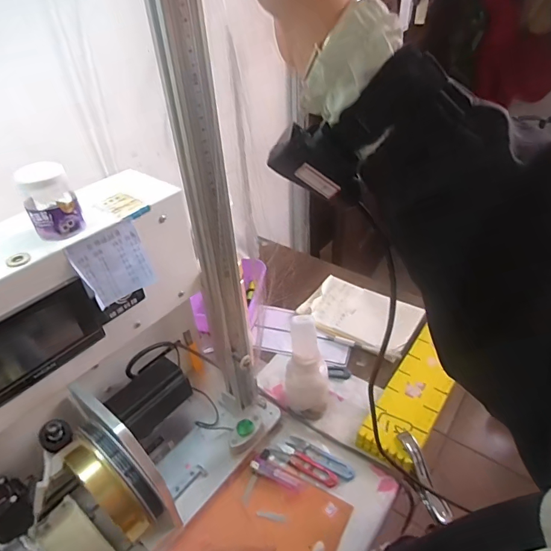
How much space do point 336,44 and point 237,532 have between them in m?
0.517

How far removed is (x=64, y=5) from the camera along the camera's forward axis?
58.1cm

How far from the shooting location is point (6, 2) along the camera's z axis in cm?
55.8

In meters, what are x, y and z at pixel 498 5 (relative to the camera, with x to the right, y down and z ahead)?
(0.851, -1.027, 1.557)

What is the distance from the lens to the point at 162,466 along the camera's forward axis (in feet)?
1.733

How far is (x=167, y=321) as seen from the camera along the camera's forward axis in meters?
0.596

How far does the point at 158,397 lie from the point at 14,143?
0.452 m

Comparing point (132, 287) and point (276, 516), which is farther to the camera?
point (276, 516)

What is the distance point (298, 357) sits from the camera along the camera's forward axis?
0.542 meters

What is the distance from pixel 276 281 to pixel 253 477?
45.1 centimetres

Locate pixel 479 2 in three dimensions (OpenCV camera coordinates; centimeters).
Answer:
(77.5, -103.8, 155.8)

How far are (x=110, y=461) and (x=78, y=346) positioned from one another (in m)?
0.131

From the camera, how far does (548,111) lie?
1.619 meters

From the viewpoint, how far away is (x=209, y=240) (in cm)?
41.7

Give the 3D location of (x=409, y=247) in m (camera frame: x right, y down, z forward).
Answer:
(0.095, -0.019, 0.285)

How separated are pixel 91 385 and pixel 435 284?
17.74 inches

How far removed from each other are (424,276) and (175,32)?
0.259m

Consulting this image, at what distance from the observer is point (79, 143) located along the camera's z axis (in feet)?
2.184

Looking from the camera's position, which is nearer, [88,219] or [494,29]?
[88,219]

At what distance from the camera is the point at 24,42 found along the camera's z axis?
587mm

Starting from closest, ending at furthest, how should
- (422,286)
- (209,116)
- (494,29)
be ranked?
1. (422,286)
2. (209,116)
3. (494,29)

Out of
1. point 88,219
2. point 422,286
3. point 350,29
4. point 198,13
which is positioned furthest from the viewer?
point 88,219

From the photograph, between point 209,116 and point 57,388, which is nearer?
point 209,116
